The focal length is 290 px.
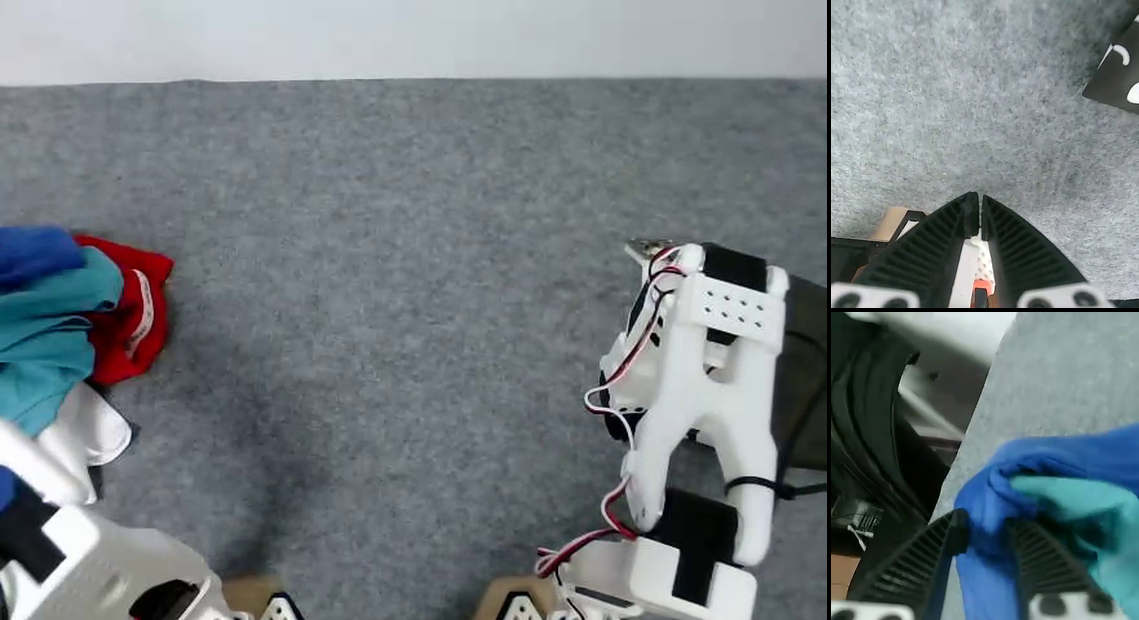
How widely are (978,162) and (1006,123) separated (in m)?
0.037

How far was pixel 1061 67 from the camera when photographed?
0.493 feet

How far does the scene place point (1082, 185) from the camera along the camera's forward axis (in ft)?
0.652

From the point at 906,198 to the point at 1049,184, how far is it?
11.2cm

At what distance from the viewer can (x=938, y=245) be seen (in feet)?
0.325

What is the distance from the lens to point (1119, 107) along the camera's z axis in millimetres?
145

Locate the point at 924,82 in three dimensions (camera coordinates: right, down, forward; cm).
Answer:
(-3.4, -4.1, 16.8)

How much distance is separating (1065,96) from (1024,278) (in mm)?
107

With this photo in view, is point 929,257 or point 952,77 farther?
point 952,77

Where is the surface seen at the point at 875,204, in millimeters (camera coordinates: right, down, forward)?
(-91, 42, 245)

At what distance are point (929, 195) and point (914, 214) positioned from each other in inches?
1.26

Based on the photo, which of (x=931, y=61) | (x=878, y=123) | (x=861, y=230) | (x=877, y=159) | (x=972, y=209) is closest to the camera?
(x=972, y=209)

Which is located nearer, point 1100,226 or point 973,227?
point 973,227

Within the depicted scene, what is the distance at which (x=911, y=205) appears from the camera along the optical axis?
238 mm

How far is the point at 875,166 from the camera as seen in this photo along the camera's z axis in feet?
0.712

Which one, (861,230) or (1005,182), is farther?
(861,230)

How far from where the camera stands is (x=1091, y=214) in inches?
8.41

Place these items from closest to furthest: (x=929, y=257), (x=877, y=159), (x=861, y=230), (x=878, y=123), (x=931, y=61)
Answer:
(x=929, y=257) < (x=931, y=61) < (x=878, y=123) < (x=877, y=159) < (x=861, y=230)

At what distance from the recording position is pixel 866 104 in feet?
0.602

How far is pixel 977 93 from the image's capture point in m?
0.167

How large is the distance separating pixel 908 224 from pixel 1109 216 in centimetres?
16.0

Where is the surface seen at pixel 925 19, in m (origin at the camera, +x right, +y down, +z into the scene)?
(-0.029, -0.067, 0.146)

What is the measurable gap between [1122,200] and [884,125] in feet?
0.561
